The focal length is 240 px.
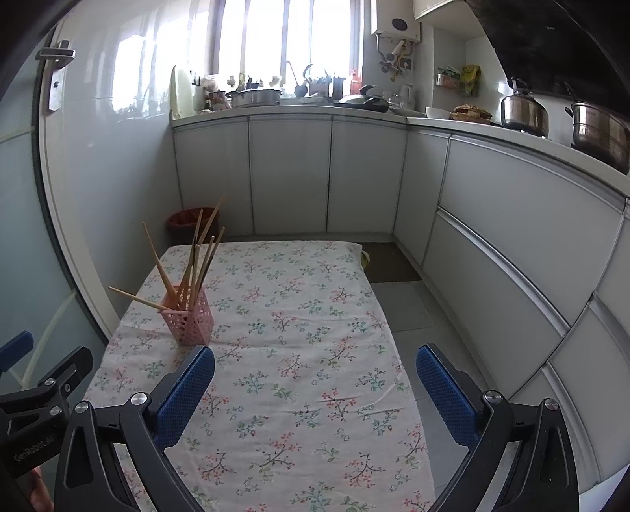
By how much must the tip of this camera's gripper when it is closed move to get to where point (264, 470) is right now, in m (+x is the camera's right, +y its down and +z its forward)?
(-0.071, 0.223, 0.114)

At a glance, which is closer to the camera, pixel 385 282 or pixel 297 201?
pixel 385 282

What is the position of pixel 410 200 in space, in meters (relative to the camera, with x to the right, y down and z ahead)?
(0.480, -0.395, 1.141)

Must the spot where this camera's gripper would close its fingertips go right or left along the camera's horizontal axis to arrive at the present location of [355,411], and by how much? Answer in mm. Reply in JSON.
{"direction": "right", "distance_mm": 58}

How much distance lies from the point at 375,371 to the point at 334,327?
0.13m

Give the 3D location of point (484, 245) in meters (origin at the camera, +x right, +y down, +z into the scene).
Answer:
(0.543, -0.101, 0.648)

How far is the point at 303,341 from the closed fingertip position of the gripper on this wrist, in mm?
329

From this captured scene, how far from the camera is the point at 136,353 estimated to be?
0.37m

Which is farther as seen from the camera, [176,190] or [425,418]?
[176,190]

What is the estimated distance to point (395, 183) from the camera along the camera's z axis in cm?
120.6

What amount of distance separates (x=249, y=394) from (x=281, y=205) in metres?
1.04

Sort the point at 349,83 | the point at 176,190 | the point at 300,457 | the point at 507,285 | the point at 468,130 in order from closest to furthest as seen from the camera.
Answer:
1. the point at 300,457
2. the point at 507,285
3. the point at 468,130
4. the point at 176,190
5. the point at 349,83

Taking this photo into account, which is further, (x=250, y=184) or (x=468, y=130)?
(x=250, y=184)

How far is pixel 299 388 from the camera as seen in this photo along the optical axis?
36.2cm

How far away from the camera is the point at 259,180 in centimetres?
112.6

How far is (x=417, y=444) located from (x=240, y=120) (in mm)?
1288

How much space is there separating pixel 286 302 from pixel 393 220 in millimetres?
1034

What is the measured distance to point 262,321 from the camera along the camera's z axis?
0.48 m

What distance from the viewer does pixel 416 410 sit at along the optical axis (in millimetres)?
320

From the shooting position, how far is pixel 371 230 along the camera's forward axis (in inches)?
53.98

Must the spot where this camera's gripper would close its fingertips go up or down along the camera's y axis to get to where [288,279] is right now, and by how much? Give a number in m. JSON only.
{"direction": "up", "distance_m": 0.030}

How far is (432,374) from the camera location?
9.3 cm

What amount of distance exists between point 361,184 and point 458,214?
1.890 ft

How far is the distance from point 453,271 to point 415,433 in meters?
0.72

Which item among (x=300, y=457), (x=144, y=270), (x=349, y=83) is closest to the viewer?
(x=300, y=457)

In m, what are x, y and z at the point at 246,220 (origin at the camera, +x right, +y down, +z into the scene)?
(-0.375, -0.304, 1.242)

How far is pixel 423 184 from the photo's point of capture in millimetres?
994
